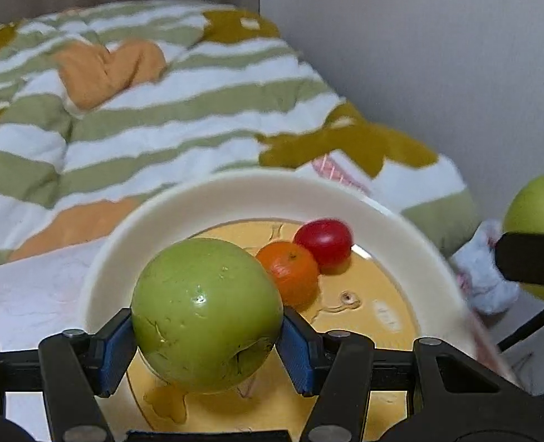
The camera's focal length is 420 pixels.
Give me the range from the camera to pixel [110, 34].
(1) 1575 mm
(2) 850 mm
(3) 459 mm
Answer: (2)
Depth to pixel [270, 399], please.
(1) 191 mm
(2) 102 mm
Answer: (1)
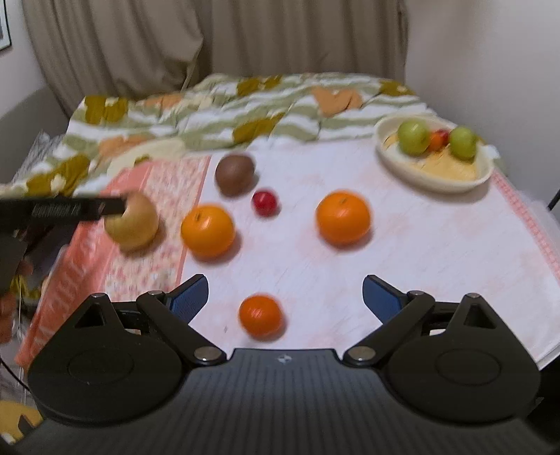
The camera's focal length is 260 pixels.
Give me the range from the camera to pixel [419, 209].
(1) 294 mm
(2) 566 mm
Answer: (1)
Depth to pixel [475, 153], please.
(1) 536 mm
(2) 333 mm
Answer: (2)
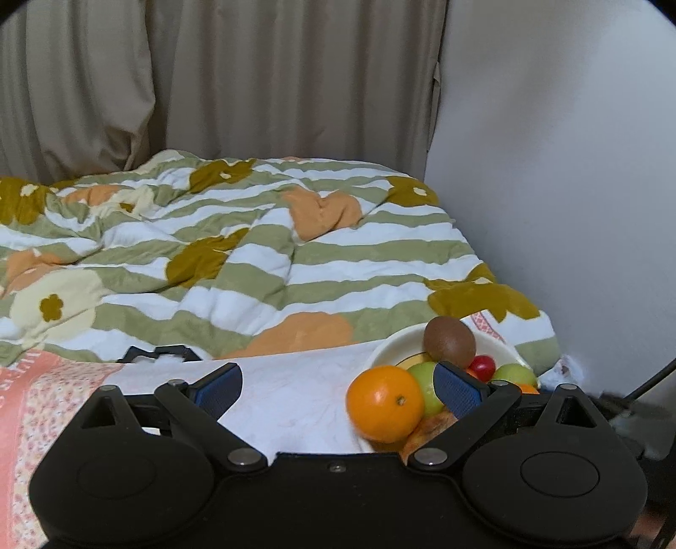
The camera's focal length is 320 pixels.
Give me the range from the camera to pixel [337, 294].
(1) 1222 mm
(2) 633 mm
Answer: (2)
Depth to pixel [553, 409], please.
(1) 75 mm
(2) 141 mm
Answer: (1)
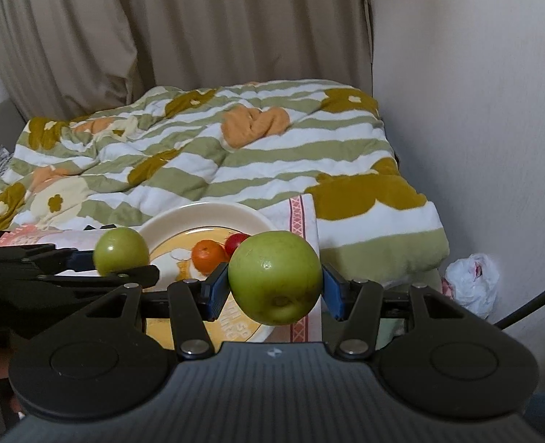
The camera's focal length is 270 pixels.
Give me the range from the camera to pixel [340, 40].
(1) 1059 mm
(2) 240 mm
(3) 646 mm
(4) 394 mm
Answer: (1)
Depth to pixel [465, 277], please.
(1) 495 mm
(2) 953 mm
(3) 1833 mm
(4) 257 mm
Answer: (1)
